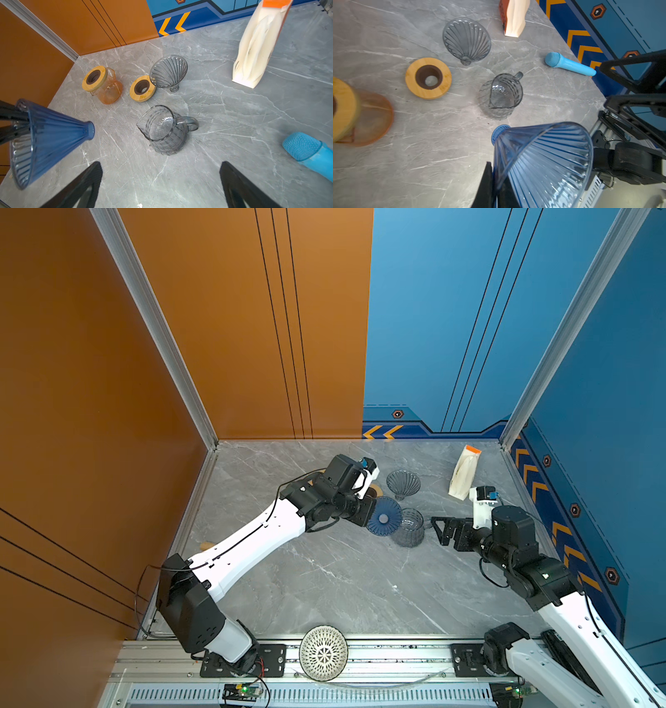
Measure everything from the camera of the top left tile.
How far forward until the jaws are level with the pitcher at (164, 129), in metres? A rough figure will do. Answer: 0.20 m
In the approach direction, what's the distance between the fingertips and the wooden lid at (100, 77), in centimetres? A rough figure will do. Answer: 32 cm
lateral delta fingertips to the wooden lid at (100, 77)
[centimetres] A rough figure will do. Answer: 20 cm left
